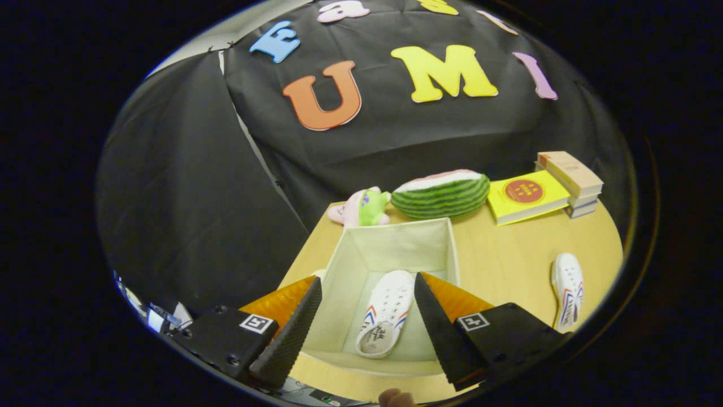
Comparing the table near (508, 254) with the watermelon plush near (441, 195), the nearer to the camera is the table.
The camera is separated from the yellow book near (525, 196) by 0.410 m.
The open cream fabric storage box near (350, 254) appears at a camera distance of 0.356 m.
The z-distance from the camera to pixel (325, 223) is 0.745 m.
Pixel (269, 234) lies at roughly 0.808 m from the camera.
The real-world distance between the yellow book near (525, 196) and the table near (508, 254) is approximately 0.229 m.
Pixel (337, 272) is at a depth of 0.307 m.
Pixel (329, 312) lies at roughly 0.268 m from the camera.
